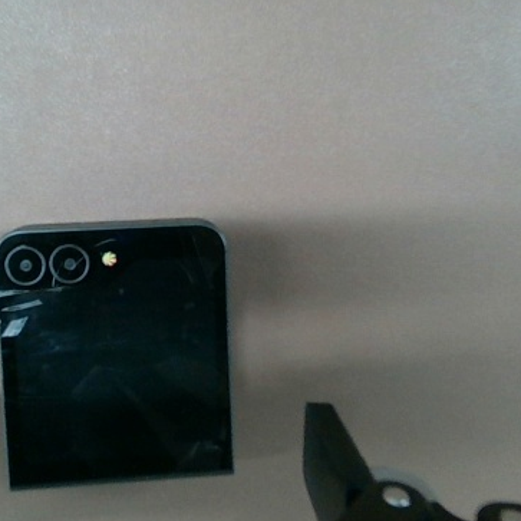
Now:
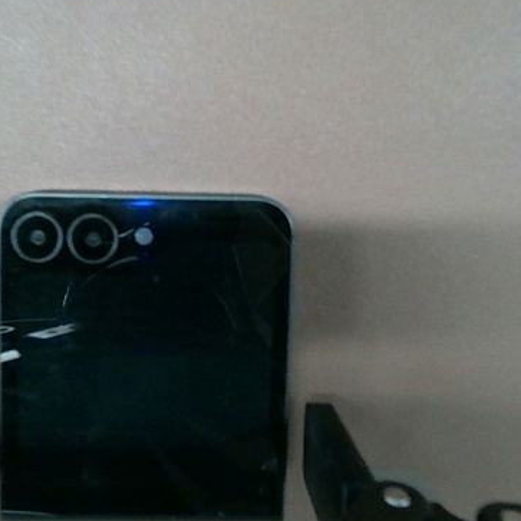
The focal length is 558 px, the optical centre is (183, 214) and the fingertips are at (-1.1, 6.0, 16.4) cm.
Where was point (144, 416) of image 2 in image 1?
[119, 395]
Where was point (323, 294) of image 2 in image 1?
[261, 280]
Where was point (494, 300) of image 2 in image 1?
[403, 281]
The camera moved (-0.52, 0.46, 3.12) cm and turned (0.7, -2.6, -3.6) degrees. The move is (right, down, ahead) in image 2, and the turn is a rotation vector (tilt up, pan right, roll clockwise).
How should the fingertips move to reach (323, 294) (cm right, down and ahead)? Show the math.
In image 1: (261, 280)
Lens distortion: small
With the camera's turn undone = (261, 280) rotated by (-0.7, 2.6, 3.6) degrees = (283, 293)
Parallax in x = 283 − 323 = -40 px
Pixels from centre = 283 − 183 = 100 px
Depth = (focal length × move right − pixels from centre × move ahead) / parallax = (558 × (-0.52) − 100 × 3.12) / (-40) = (-290.16 − 312) / (-40) = -602.16 / (-40) = 15.1 cm
Right of the camera = (x − centre x) × depth / focal length = (323 − 183) × 15.1 / 558 = 3.8 cm
Down from the camera = (y − centre y) × depth / focal length = (294 − 214) × 15.1 / 558 = 2.2 cm
Offset = (right, down, depth) − fingertips = (3.8, 2.2, 15.1) − (-1.1, 6.0, 16.4) = (4.9, -3.8, -1.3) cm
Between the fingers? no
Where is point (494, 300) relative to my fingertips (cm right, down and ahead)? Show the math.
In image 1: (403, 281)
Lens distortion: small
With the camera's turn undone = (403, 281) rotated by (-0.7, 2.6, 3.6) degrees = (428, 304)
Parallax in x = 428 − 494 = -66 px
Pixels from centre = 428 − 183 = 245 px
Depth = (focal length × move right − pixels from centre × move ahead) / parallax = (558 × (-0.52) − 245 × 3.12) / (-66) = (-290.16 − 764.4) / (-66) = -1054.56 / (-66) = 16.0 cm
Right of the camera = (x − centre x) × depth / focal length = (494 − 183) × 16.0 / 558 = 8.9 cm
Down from the camera = (y − centre y) × depth / focal length = (300 − 214) × 16.0 / 558 = 2.5 cm
Offset = (right, down, depth) − fingertips = (8.9, 2.5, 16.0) − (-1.1, 6.0, 16.4) = (10.0, -3.5, -0.4) cm
Between the fingers? no
